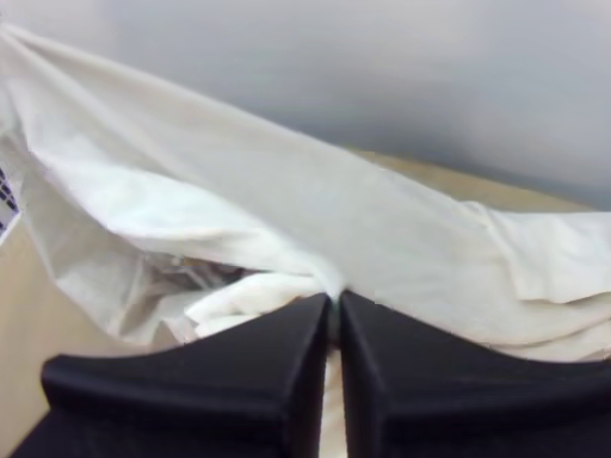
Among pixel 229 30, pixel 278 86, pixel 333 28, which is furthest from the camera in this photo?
pixel 278 86

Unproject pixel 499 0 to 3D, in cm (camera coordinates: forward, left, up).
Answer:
(30.2, -17.5, 20.8)

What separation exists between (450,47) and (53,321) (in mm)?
593

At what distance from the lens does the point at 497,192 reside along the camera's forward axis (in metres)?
0.429

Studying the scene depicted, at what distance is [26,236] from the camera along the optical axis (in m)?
0.580

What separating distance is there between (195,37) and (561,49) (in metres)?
0.459

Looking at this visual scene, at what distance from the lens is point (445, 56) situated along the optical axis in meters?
0.382

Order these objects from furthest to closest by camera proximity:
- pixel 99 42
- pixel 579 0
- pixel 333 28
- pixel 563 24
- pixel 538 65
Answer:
pixel 99 42 → pixel 333 28 → pixel 538 65 → pixel 563 24 → pixel 579 0

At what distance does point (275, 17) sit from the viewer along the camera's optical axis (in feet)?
1.418

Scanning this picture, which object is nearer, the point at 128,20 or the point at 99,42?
the point at 128,20

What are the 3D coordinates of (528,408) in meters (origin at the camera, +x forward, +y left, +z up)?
(0.036, -0.023, -0.020)

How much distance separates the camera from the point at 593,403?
3.6 centimetres

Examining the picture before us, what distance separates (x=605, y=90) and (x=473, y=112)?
6.16 inches

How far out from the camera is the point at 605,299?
30.7 centimetres

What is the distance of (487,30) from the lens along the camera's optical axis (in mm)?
334

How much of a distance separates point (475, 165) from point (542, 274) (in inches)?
7.73

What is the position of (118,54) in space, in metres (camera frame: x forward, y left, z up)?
(0.612, 0.330, 0.294)

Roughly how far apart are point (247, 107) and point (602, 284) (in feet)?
1.693

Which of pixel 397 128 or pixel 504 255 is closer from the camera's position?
pixel 504 255

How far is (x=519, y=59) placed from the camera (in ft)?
1.117

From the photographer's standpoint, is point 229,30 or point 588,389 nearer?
point 588,389

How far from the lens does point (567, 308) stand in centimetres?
31.6

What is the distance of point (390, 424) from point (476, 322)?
1.076 ft
